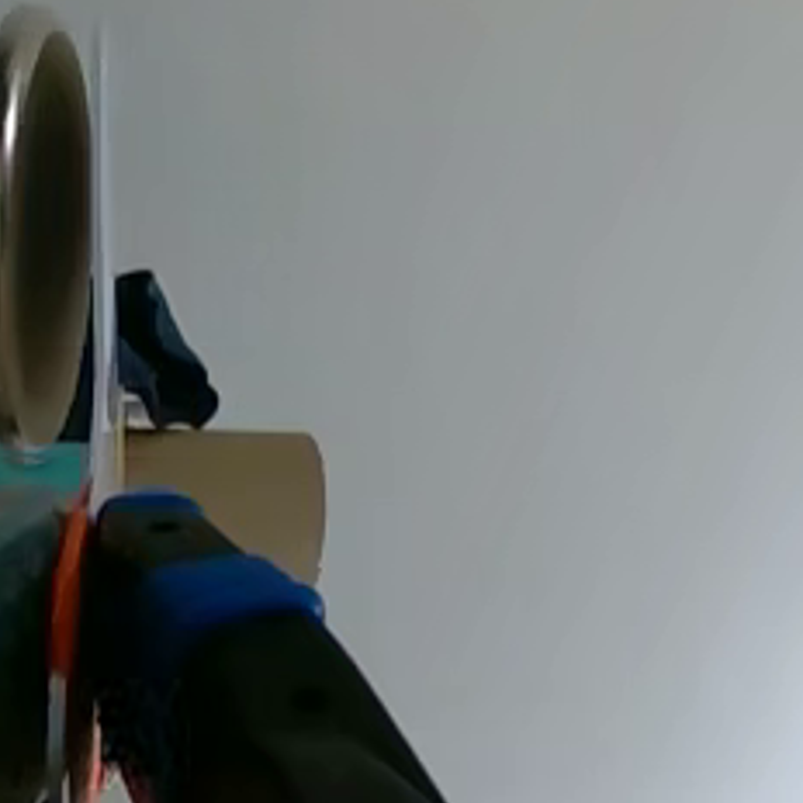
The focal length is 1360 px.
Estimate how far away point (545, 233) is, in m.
1.05
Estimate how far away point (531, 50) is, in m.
0.97
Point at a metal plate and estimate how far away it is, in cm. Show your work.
Location: (32, 140)
Edges: (22, 451), (40, 12)
Span in pixels = sqrt((40 - 22)**2 + (451 - 12)**2) = 439 px
Actual span ~ 4.4 cm
Depth = focal length * actual span / span in pixels = 1360 * 4.4 / 439 = 13.6 cm
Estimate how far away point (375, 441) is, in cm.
118.2
